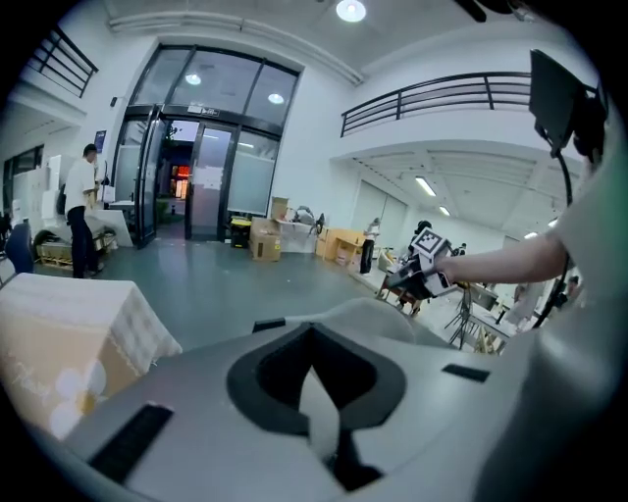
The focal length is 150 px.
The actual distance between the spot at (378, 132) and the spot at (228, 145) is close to 2.92 m.
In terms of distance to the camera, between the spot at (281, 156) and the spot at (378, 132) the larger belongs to the spot at (281, 156).
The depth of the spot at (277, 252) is 2.63 m.
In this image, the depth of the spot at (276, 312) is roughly 1.44 m.
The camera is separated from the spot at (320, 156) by 3.16 m.
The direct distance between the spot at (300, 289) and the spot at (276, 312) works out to 0.60 m.
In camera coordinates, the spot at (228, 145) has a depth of 2.43 m.
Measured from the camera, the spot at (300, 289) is 1.99 m away.
